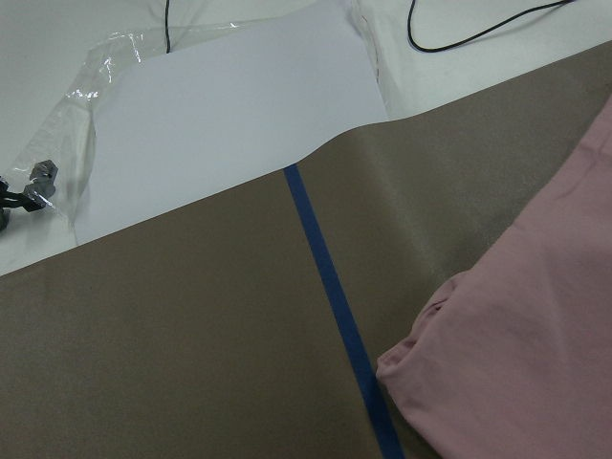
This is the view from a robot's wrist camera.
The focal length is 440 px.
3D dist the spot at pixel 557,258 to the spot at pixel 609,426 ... 8.6 cm.
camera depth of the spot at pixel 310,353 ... 25.0 cm.
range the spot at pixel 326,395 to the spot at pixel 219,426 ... 6.1 cm.
